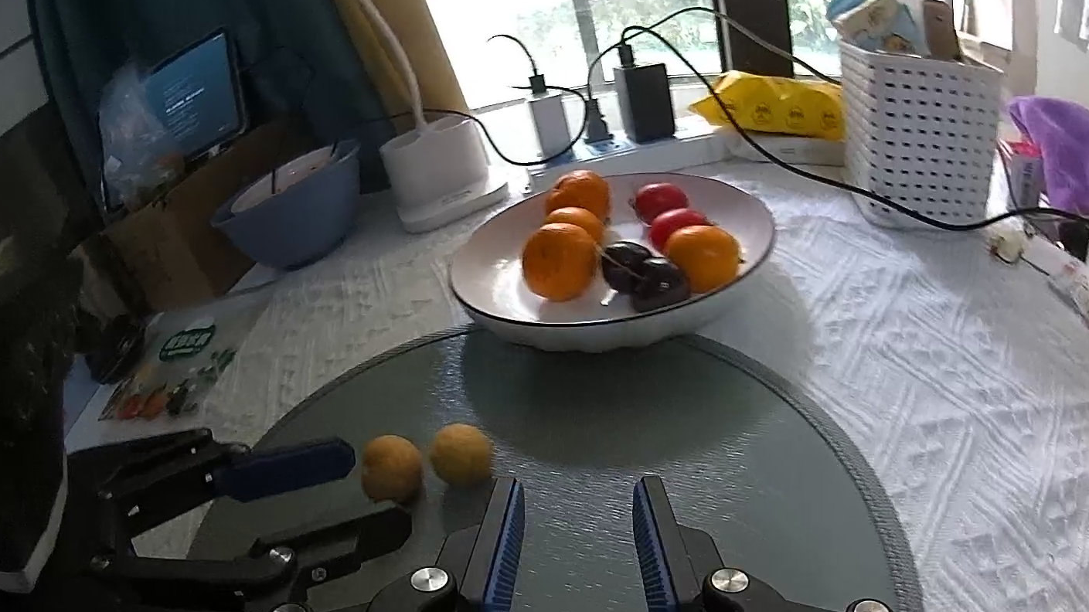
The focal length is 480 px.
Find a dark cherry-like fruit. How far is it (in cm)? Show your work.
Location: (624, 259)
Opposite edges: (610, 286), (634, 241)
Span in pixels = √((634 - 610)² + (286 - 241)²) = 51 px
Physical span ≈ 2.5 cm
Depth = focal length · physical span / span in pixels = 480 · 2.5 / 51 = 23.5 cm
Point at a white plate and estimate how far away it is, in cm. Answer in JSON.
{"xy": [487, 277], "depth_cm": 26.8}
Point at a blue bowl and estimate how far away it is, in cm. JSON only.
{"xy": [306, 221], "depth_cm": 35.6}
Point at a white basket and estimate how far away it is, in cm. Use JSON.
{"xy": [920, 120], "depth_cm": 19.6}
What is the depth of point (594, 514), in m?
0.16
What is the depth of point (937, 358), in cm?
17.3
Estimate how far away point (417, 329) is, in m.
0.28
